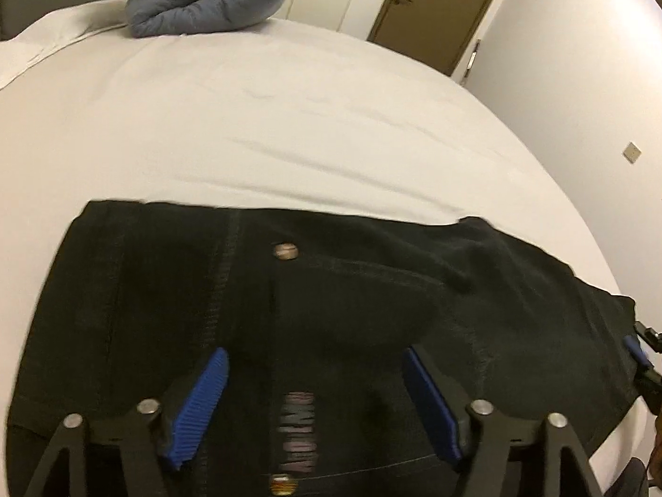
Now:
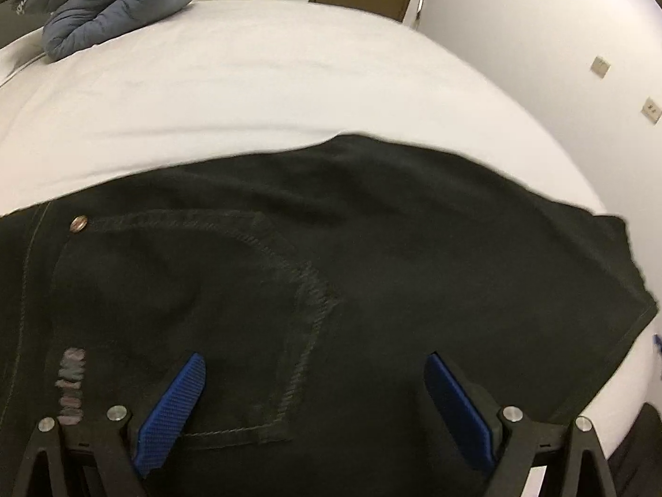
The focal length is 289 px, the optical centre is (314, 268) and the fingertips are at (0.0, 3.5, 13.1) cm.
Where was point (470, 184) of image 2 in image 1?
[543, 271]
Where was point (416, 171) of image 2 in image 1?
[514, 258]
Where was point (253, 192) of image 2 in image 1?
[440, 265]
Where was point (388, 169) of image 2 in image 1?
[505, 257]
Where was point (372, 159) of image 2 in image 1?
[496, 246]
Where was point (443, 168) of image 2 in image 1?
[529, 257]
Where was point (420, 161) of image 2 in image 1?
[516, 249]
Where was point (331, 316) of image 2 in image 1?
[488, 369]
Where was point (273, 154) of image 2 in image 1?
[428, 226]
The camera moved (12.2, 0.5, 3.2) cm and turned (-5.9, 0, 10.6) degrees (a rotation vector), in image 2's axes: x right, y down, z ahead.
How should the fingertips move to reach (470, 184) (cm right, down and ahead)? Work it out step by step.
In image 1: (543, 271)
Lens distortion: too large to triangulate
Depth ≈ 21.2 cm
Right of the camera ≈ 13.3 cm
Down from the camera ≈ -7.1 cm
Offset = (right, down, depth) − fingertips = (13.3, -7.1, 21.2) − (0.0, 3.5, 13.1) = (13.3, -10.6, 8.1) cm
Would the fingertips close on that exact spot? no
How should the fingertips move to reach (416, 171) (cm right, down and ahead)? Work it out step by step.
In image 1: (514, 258)
Lens distortion: too large to triangulate
Depth ≈ 20.3 cm
Right of the camera ≈ 7.9 cm
Down from the camera ≈ -7.4 cm
Offset = (right, down, depth) − fingertips = (7.9, -7.4, 20.3) − (0.0, 3.5, 13.1) = (7.9, -10.9, 7.2) cm
Would the fingertips close on that exact spot? no
